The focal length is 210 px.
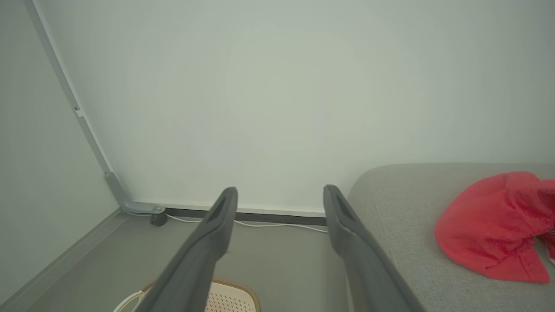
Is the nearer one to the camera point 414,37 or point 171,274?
point 171,274

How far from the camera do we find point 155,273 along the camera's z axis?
736 millimetres

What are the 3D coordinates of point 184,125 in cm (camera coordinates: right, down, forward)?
(-32.8, -17.1, 77.5)

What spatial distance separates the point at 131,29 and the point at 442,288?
37.43 inches

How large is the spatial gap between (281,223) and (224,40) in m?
0.695

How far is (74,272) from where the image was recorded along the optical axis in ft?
2.518

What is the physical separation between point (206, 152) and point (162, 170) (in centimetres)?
24.4

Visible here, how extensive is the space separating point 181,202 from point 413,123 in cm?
96.4

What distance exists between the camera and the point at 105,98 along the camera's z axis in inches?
30.47

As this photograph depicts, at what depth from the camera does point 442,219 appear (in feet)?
0.965

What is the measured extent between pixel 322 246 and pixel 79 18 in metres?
1.119

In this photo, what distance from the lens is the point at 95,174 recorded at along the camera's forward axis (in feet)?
2.854

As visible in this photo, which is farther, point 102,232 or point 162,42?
point 102,232

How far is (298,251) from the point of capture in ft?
2.544

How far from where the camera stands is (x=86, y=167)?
83.2cm

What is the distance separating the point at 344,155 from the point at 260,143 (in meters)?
0.293

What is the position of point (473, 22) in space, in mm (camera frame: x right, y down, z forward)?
(467, -352, 467)

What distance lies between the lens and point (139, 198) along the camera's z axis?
1024 millimetres

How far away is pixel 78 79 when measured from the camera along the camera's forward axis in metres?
0.751

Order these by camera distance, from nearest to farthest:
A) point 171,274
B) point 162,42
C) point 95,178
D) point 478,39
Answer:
point 171,274
point 478,39
point 162,42
point 95,178

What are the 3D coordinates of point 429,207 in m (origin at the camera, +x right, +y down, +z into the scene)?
(0.264, 0.061, 0.356)

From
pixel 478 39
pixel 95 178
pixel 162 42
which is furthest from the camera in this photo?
pixel 95 178
